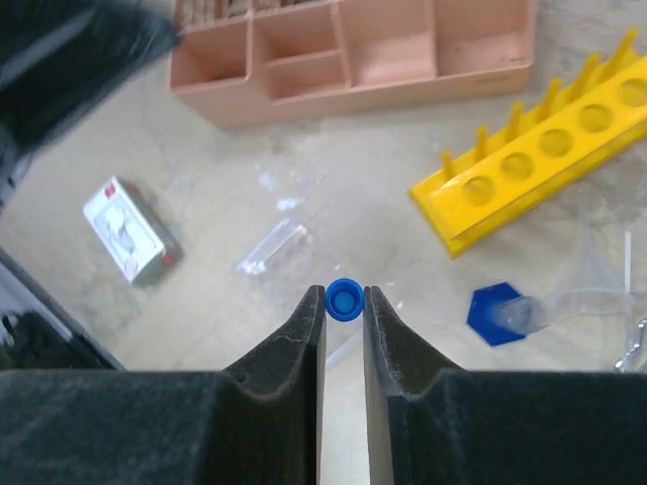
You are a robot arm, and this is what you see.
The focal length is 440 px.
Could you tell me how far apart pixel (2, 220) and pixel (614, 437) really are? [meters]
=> 0.694
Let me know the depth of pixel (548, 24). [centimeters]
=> 40.9
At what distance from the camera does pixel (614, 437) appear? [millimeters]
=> 30
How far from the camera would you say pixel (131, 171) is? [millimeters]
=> 527
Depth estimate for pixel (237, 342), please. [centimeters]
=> 45.2
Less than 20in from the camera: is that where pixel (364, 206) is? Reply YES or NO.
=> YES
